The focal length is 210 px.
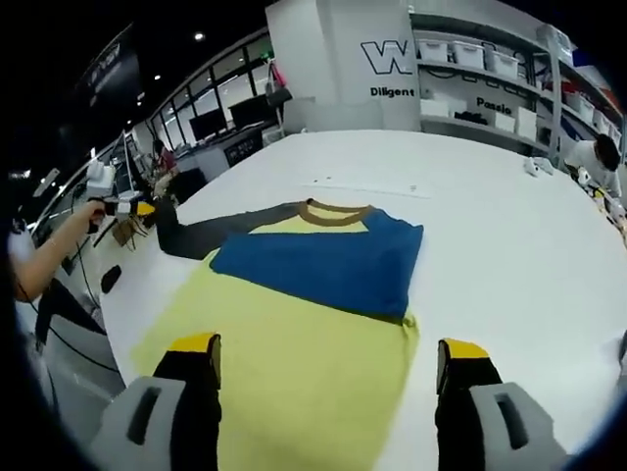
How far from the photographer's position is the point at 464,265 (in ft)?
0.774

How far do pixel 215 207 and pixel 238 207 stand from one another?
0.100m

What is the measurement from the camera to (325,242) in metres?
0.307

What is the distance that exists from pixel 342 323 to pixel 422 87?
101.82 inches

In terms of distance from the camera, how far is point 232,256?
31.8 cm

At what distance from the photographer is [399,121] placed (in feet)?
6.717

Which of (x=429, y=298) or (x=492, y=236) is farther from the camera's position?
(x=492, y=236)

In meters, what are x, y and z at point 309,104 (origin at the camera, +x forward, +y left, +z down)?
(1.870, 0.177, -1.541)

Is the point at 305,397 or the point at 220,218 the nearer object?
the point at 305,397

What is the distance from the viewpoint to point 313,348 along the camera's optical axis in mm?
197

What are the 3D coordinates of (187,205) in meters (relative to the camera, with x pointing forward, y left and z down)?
(0.573, 0.462, -0.135)

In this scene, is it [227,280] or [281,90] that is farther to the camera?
[281,90]

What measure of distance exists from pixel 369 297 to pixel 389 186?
0.925ft

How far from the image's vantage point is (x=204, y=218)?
18.19 inches

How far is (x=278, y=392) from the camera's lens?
0.538ft

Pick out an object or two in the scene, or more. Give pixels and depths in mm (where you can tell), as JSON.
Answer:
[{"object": "garment", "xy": [294, 324], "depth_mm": 222}, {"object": "white worktop", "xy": [509, 245]}, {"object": "blue sleeve", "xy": [323, 260], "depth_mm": 280}, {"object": "white back wall", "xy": [343, 49]}]

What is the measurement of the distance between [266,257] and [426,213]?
278 millimetres

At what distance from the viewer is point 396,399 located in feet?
0.466
